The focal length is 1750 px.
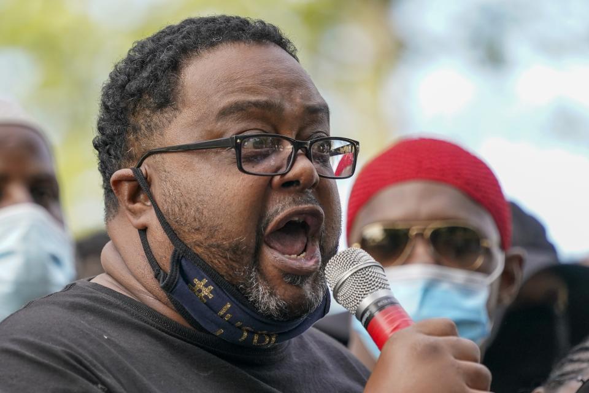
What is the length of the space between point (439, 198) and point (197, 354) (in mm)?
4131

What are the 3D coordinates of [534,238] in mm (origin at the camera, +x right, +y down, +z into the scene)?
(1700, 297, 12367)

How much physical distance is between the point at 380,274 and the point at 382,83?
857 inches

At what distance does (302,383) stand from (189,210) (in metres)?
0.90

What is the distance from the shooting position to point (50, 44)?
2822cm

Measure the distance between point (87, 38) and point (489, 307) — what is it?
19459 mm

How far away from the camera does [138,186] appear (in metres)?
6.07

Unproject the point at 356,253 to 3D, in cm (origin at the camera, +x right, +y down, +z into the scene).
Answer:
(21, 20, 595)

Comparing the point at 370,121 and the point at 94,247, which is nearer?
the point at 94,247

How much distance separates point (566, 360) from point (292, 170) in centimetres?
217

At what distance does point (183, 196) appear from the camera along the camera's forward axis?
583 cm

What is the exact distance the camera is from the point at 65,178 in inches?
1115

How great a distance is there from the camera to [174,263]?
5750 mm

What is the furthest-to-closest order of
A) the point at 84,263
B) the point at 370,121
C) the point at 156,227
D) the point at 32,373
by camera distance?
the point at 370,121 → the point at 84,263 → the point at 156,227 → the point at 32,373

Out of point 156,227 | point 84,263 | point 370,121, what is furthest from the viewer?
point 370,121

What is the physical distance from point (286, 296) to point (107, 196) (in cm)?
104

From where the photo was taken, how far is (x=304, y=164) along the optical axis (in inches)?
232

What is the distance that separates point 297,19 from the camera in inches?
1163

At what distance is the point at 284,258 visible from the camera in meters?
5.84

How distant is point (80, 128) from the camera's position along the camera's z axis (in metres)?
29.0

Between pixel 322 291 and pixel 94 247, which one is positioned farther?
pixel 94 247

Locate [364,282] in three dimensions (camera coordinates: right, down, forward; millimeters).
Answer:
(227, 276, 5637)

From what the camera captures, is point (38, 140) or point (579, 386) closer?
point (579, 386)
